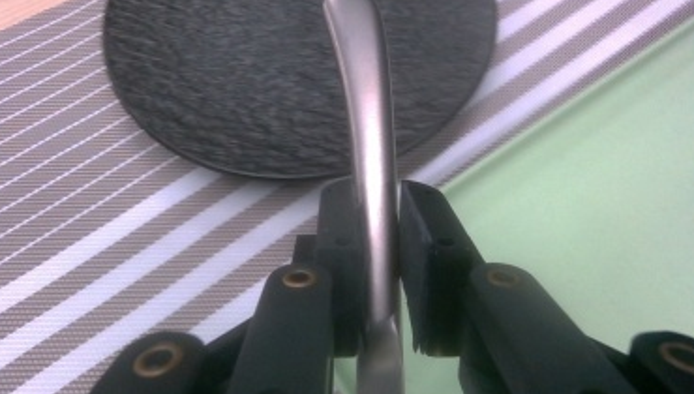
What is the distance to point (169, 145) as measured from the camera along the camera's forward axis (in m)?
0.185

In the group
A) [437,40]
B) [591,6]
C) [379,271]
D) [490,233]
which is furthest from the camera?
[591,6]

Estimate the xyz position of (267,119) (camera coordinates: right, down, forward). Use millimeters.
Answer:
(-39, -38, 197)

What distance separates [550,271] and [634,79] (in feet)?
0.397

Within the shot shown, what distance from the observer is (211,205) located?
0.197 m

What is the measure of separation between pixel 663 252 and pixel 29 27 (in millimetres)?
361

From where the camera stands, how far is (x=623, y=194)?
0.649ft

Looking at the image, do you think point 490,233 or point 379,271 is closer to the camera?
point 379,271

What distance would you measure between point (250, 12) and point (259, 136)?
81 millimetres

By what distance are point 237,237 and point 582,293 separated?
15.8cm

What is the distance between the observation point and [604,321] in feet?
0.583

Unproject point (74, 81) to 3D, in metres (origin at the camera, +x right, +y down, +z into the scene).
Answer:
(-0.153, -0.065, 0.223)

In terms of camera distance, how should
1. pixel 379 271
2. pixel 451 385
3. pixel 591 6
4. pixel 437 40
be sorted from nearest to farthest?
pixel 379 271, pixel 451 385, pixel 437 40, pixel 591 6

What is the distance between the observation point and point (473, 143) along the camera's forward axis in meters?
0.210

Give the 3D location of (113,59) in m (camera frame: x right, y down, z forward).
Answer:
(-0.119, -0.070, 0.202)

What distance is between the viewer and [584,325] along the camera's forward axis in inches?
6.97

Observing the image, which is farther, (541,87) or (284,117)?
(541,87)

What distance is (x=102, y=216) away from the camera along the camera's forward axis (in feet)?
0.639

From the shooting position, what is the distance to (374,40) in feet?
0.351

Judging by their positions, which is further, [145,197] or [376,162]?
[145,197]

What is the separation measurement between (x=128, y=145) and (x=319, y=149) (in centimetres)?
10.3

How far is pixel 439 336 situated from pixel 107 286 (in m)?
0.166

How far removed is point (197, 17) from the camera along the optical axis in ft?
0.718
